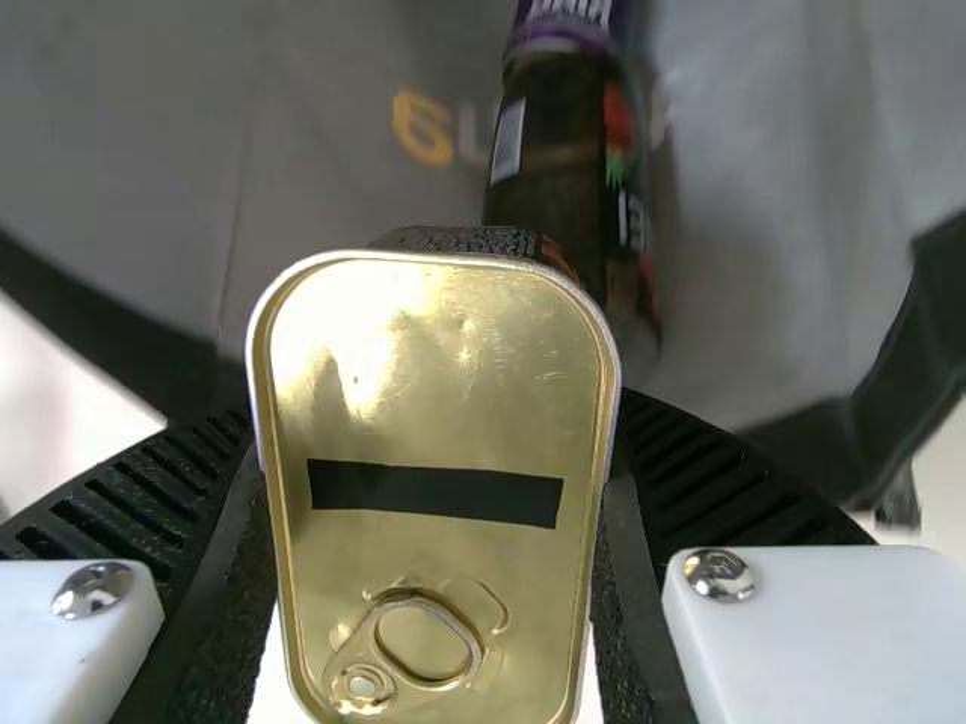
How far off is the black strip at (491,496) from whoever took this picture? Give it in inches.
3.7 inches.

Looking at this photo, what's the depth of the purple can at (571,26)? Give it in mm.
241 millimeters.

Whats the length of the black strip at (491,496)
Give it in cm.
4.0 centimeters.

